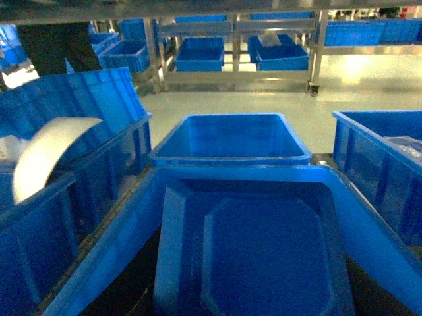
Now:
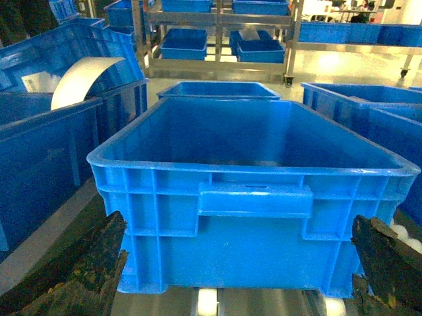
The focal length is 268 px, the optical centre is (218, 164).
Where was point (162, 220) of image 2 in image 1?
out of view
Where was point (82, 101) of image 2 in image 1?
[41, 188]
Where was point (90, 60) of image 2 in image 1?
[58, 124]
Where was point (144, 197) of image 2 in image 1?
out of view
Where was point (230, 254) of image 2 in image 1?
out of view
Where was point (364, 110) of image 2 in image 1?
out of view
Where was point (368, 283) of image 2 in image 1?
on the gripper
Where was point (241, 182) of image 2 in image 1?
out of view
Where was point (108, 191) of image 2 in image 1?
out of view
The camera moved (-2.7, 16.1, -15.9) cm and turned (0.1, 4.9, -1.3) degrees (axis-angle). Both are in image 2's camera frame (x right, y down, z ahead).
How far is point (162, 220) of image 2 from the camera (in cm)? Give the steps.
Match in image 1: out of view, so can't triangulate
Estimated depth ~ 26.3 cm
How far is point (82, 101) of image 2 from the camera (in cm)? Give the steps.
Match in image 1: (41, 188)
Lens distortion: small
Without the rotation = (41, 188) rotated by (-0.1, -4.9, 1.3) degrees = (5, 185)
Disparity in y = 185 - 101 = 84 px
Pixels from centre = 185 - 164 = 21 px
Depth = (focal length * move down - pixels from centre * move ahead) / disparity = (268 * 16.1 - 21 * (-15.9)) / 84 = (4314.8 - (-333.9)) / 84 = 4648.7 / 84 = 55.3 cm
